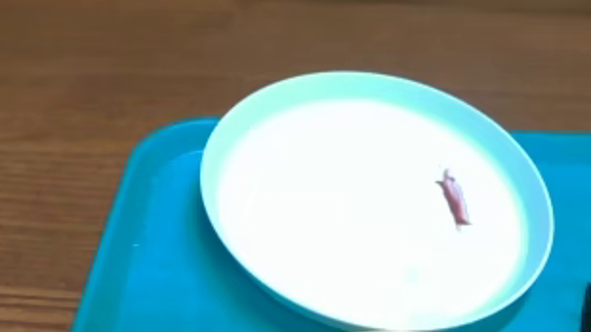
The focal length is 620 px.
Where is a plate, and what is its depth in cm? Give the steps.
Pixel: (376, 191)
Edges: (204, 201), (550, 201)
Apparent size = 550 - 204 = 346 px
Actual size ≈ 18.1 cm
Depth = focal length * actual size / apparent size = 620 * 18.1 / 346 = 32.4 cm
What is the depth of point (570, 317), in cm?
29.3
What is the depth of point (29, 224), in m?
0.33
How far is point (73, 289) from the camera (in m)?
0.30
